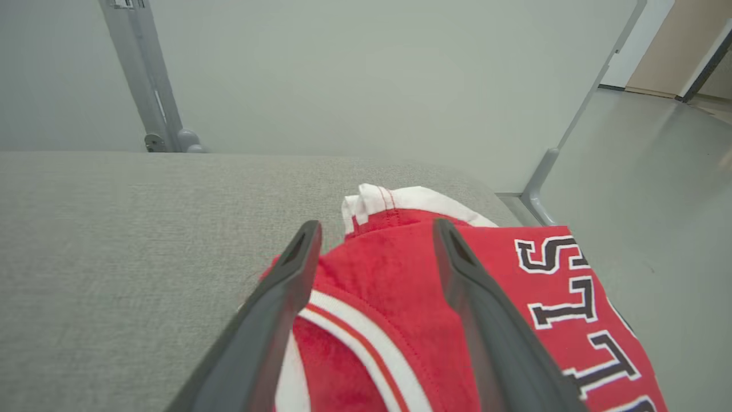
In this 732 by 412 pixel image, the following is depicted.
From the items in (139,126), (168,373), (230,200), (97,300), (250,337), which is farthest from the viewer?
(139,126)

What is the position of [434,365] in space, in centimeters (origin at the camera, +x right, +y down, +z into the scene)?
(3.0, 6.9, 12.2)

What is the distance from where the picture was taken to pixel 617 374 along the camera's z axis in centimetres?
13.5

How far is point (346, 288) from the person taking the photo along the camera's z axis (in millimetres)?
148

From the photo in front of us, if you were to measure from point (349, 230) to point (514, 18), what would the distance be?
2.097 feet

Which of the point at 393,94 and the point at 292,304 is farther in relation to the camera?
the point at 393,94

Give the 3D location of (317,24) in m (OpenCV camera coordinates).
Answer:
(-0.091, -0.336, 0.519)

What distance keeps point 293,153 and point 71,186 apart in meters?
0.454

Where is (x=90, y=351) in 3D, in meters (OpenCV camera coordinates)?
(-0.152, 0.081, 0.147)

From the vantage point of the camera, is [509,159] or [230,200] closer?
[230,200]

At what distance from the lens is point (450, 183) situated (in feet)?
1.167

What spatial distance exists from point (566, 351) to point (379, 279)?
0.314ft

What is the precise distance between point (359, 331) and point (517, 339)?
83 millimetres

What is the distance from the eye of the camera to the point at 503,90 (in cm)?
65.8

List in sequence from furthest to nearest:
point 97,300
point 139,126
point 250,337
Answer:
point 139,126
point 97,300
point 250,337

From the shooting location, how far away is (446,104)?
0.659 meters

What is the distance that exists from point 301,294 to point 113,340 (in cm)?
14.9

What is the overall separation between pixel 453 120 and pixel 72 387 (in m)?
0.725

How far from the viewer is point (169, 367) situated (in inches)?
5.86

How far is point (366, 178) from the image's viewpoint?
329 millimetres

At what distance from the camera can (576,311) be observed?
15.4 centimetres

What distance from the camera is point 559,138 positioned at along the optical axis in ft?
2.525

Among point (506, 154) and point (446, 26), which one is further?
point (506, 154)
